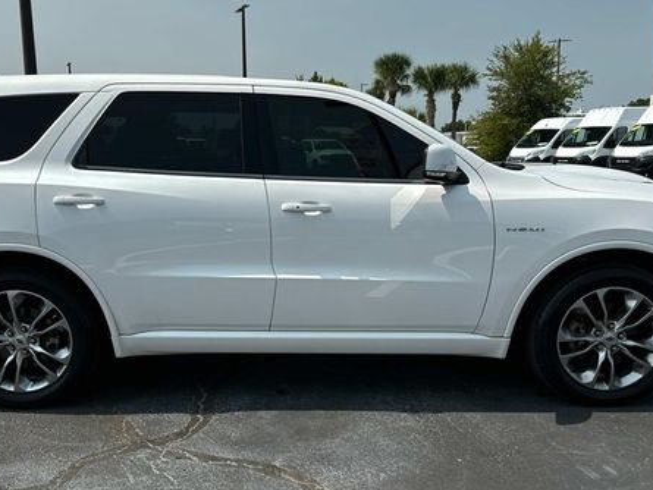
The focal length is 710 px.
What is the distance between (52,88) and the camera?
3.89 metres

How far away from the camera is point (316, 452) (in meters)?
3.46

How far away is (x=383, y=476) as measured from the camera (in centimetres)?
325

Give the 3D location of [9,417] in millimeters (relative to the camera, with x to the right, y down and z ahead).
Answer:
(-1757, 955, 3816)

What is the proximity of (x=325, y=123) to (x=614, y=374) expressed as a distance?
2167mm

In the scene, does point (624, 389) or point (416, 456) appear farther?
point (624, 389)

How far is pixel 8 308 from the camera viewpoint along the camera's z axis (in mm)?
3841

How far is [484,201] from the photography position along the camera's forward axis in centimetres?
391

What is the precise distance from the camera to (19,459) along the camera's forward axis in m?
3.31

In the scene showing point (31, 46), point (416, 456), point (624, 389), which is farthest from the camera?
point (31, 46)

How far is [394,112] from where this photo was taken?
402cm

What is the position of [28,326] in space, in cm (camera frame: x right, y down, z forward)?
(-166, 45, 386)

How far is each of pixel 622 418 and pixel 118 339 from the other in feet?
9.27

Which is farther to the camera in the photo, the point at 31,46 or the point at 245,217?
the point at 31,46

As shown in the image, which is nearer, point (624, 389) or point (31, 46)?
point (624, 389)

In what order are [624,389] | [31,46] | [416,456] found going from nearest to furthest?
[416,456], [624,389], [31,46]

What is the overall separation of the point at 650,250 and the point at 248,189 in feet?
7.25

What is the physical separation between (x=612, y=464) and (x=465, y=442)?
27.0 inches

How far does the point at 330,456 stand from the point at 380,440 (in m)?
0.32

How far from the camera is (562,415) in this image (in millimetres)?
3983

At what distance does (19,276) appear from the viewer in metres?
3.77

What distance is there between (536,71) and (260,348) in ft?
101

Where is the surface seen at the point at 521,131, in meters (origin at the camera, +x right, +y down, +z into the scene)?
(8.62, -5.02, 32.36)
